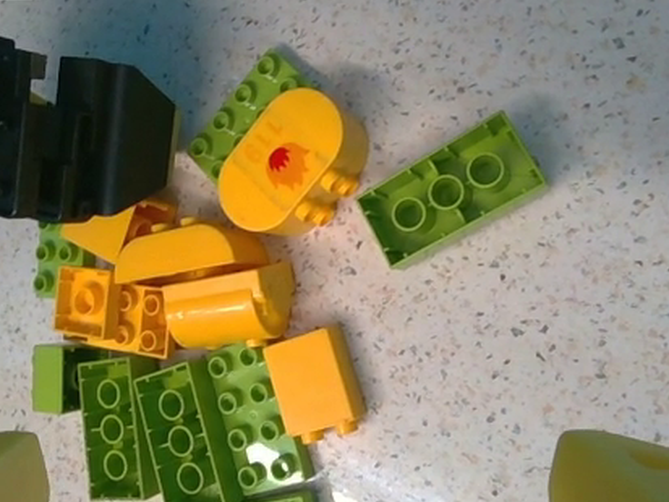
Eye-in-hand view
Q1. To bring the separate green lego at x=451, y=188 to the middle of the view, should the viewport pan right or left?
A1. right

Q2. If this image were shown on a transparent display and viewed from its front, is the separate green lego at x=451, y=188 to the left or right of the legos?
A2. right

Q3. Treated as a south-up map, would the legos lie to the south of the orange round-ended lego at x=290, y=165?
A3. no

